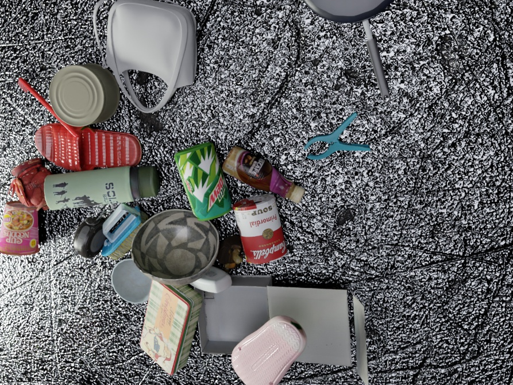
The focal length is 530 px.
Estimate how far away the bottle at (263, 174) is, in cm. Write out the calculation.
Edges: (226, 156), (303, 195)
Real span parallel to the image plane: about 17.0 cm
Apparent span = sqrt((303 - 226)^2 + (195 - 156)^2) = 86 px
Distance = focal length * real span / apparent span = 530 * 17.0 / 86 = 104.8 cm
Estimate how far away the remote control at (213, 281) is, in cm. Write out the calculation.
Edges: (190, 283), (231, 279)
Real span parallel to the image plane: about 8.7 cm
Apparent span = sqrt((231 - 190)^2 + (283 - 279)^2) = 41 px
Distance = focal length * real span / apparent span = 530 * 8.7 / 41 = 112.5 cm
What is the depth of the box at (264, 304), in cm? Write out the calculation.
Edges: (201, 308), (366, 339)
Real span parallel to the image plane: about 34.4 cm
Apparent span = sqrt((366 - 201)^2 + (339 - 308)^2) = 168 px
Distance = focal length * real span / apparent span = 530 * 34.4 / 168 = 108.5 cm
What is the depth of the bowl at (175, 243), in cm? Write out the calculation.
Edges: (131, 247), (218, 247)
Real span parallel to the image plane: about 17.9 cm
Apparent span = 218 - 131 = 87 px
Distance = focal length * real span / apparent span = 530 * 17.9 / 87 = 109.0 cm
